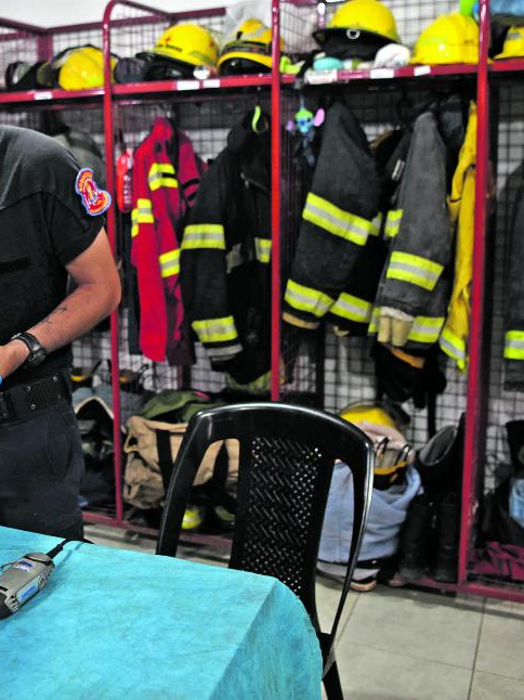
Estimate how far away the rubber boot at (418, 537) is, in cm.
316.0
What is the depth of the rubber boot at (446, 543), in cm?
313.7
